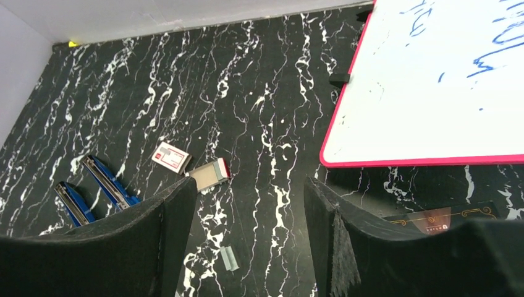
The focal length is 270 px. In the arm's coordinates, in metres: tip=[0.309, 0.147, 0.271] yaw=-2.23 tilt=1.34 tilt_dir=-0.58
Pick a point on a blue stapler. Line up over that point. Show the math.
Blue stapler: pixel (122, 200)
Spot straight below the gripper: (310, 242)
Gap right in the picture ≈ -0.308 m
Gap up in the picture ≈ 0.078 m
Picture right, in the arm's axes = (cos(yaw), sin(yaw)) = (cos(-2.23), sin(-2.23)) = (-0.612, -0.790)
Picture up, in the arm's axes = (-sin(yaw), cos(yaw)) = (0.790, -0.612)
Move = gap right × picture right + gap up × picture up = -0.308 × (-0.612, -0.790) + 0.078 × (0.790, -0.612) = (0.250, 0.196) m
Target = tip + move = (0.309, 0.147) + (0.250, 0.196) = (0.559, 0.343) m
Length of the move = √(0.250² + 0.196²) = 0.318 m
Already lined up (within 0.02 m)? 0.318 ≥ 0.02, so no
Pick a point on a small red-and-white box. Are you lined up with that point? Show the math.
Small red-and-white box: pixel (170, 156)
Spot straight below the gripper: (310, 242)
Gap right in the picture ≈ -0.234 m
Gap up in the picture ≈ 0.157 m
Picture right, in the arm's axes = (cos(yaw), sin(yaw)) = (cos(-2.23), sin(-2.23)) = (-0.612, -0.790)
Picture up, in the arm's axes = (-sin(yaw), cos(yaw)) = (0.790, -0.612)
Move = gap right × picture right + gap up × picture up = -0.234 × (-0.612, -0.790) + 0.157 × (0.790, -0.612) = (0.267, 0.089) m
Target = tip + move = (0.309, 0.147) + (0.267, 0.089) = (0.576, 0.236) m
Length of the move = √(0.267² + 0.089²) = 0.281 m
Lined up (within 0.02 m)? 0.281 ≥ 0.02, so no
